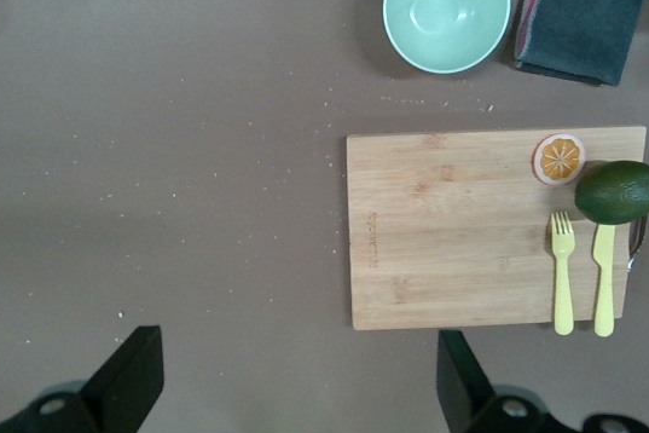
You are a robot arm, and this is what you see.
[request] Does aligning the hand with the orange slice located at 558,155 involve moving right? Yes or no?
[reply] yes
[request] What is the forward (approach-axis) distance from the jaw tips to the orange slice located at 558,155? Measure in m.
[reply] 0.349 m
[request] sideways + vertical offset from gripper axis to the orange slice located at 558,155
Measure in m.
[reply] right by 0.258 m and up by 0.035 m
